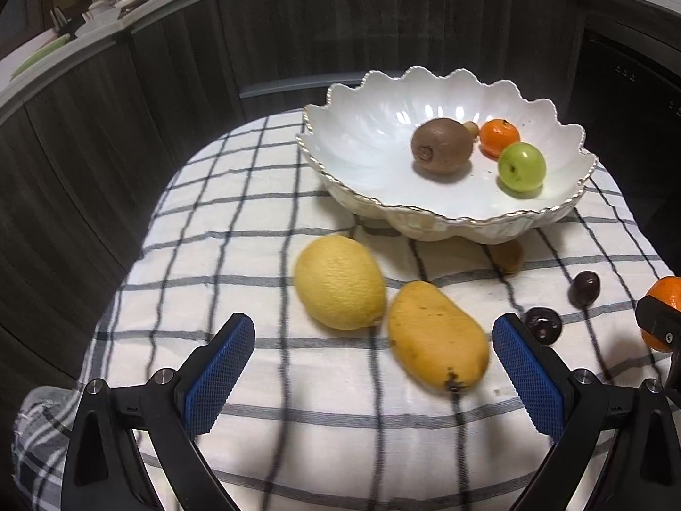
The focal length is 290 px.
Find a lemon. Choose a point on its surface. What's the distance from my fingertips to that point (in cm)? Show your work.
Where the fingertips would meet: pixel (373, 308), depth ≈ 13.1 cm
Lemon: pixel (339, 280), depth ≈ 16.0 cm
Ahead = object depth − fingertip depth = 16.0 − 13.1 = 2.9 cm
Right of the fingertips ≈ -1.9 cm
Down from the fingertips ≈ -0.8 cm
Total distance = √(ahead² + right² + down²) = √(2.9² + (-1.9)² + (-0.8)²) = 3.6 cm
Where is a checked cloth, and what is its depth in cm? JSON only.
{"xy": [226, 214], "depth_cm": 26.9}
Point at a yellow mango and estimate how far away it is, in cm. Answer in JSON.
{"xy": [436, 349], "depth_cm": 14.0}
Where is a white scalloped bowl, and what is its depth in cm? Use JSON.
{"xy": [358, 148], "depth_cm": 30.9}
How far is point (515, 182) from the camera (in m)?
0.240
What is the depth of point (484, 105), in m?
0.334
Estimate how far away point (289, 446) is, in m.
0.130
